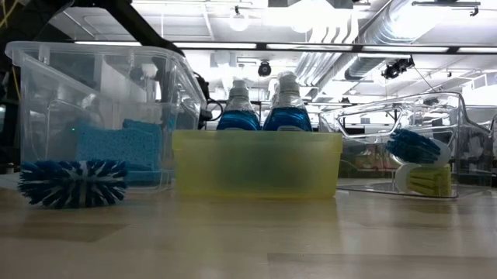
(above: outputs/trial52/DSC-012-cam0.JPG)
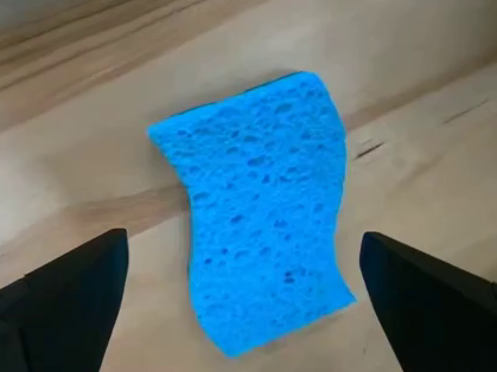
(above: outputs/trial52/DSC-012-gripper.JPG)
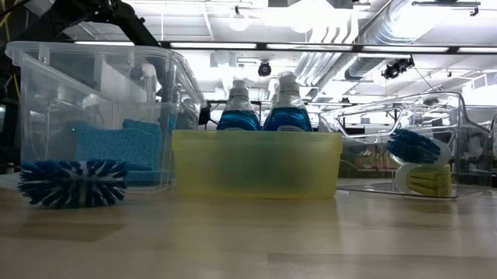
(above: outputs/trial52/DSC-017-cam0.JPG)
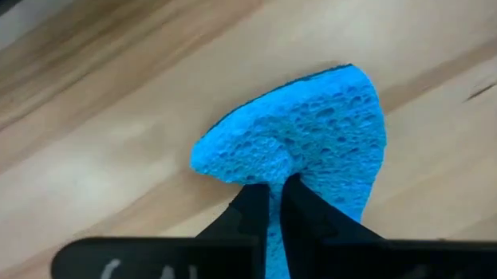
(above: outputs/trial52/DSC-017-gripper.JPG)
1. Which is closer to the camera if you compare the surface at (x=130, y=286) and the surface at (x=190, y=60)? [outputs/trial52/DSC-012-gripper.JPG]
Comparing how far the surface at (x=130, y=286) and the surface at (x=190, y=60) are from the camera, the nearer is the surface at (x=190, y=60).
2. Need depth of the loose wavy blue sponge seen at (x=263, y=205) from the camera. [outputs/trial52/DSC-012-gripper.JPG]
The loose wavy blue sponge seen at (x=263, y=205) has a depth from the camera of 5.7 in.
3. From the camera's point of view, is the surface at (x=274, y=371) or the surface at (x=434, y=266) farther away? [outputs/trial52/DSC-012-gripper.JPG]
Of the surface at (x=434, y=266) and the surface at (x=274, y=371), the one farther from the camera is the surface at (x=274, y=371).
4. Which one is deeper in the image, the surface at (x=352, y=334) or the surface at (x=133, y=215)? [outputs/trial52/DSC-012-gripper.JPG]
Depth comparison of the surface at (x=133, y=215) and the surface at (x=352, y=334): the farther is the surface at (x=352, y=334).
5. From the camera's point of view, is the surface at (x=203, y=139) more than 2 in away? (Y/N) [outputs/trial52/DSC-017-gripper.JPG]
Y
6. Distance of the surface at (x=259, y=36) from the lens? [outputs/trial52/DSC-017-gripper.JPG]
The scene depth at the surface at (x=259, y=36) is 3.0 in.
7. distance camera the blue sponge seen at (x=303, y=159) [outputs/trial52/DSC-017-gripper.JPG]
From the lens, the blue sponge seen at (x=303, y=159) is about 3.5 in away.
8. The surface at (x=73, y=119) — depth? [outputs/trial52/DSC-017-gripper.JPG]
The surface at (x=73, y=119) sits 3.2 in from the camera.
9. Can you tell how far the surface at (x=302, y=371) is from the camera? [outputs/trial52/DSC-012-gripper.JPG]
Along the camera's viewing axis, the surface at (x=302, y=371) is 8.0 in out.
